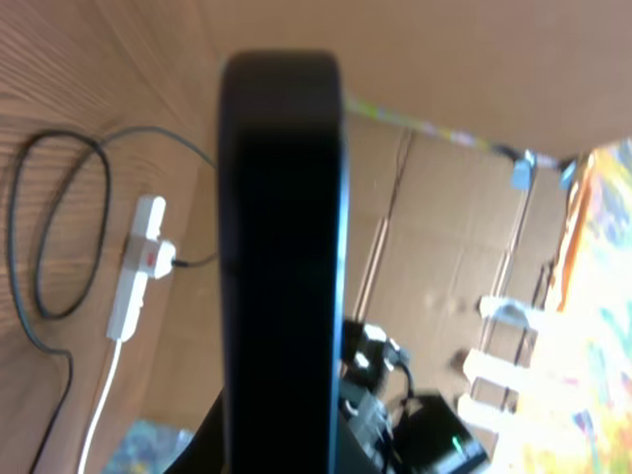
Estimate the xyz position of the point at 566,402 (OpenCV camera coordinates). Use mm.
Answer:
(610, 404, 1086)

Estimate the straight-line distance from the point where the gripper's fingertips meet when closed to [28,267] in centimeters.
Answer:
32.3

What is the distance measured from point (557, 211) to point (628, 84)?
1.584 ft

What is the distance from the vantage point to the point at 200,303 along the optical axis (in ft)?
3.28

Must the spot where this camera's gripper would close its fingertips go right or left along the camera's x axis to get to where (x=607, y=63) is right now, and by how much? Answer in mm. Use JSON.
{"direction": "right", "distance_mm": 379}

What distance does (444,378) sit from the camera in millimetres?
1052

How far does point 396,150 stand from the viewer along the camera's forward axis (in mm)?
1003

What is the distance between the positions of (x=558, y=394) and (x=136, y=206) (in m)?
1.07

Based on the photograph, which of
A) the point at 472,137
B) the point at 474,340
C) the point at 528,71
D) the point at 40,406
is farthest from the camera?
the point at 474,340

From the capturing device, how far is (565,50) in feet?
1.84

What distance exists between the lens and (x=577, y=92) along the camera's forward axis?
0.66 metres

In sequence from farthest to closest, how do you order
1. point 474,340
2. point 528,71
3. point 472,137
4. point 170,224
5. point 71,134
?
point 474,340 → point 472,137 → point 170,224 → point 528,71 → point 71,134

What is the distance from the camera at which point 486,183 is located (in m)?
1.03

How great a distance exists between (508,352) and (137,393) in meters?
0.86

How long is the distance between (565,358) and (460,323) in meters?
0.28

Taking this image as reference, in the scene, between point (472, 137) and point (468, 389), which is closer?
point (472, 137)

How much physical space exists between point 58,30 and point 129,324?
410 millimetres

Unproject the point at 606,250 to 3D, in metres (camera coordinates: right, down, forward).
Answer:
(0.689, 0.033, 1.067)

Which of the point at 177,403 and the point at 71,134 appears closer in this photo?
the point at 71,134

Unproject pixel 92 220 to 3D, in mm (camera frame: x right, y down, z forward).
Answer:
(-235, -17, 431)

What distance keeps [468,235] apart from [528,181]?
0.620ft

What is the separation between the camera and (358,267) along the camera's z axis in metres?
1.02

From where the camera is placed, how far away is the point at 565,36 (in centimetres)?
53.3

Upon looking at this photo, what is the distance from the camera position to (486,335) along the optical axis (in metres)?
1.05

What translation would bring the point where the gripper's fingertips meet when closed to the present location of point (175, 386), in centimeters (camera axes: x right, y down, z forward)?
(-32.9, 32.5, 90.6)

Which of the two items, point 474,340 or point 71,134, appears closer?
point 71,134

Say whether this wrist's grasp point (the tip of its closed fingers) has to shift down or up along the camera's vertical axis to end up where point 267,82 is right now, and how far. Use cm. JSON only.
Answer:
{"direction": "up", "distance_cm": 5.2}
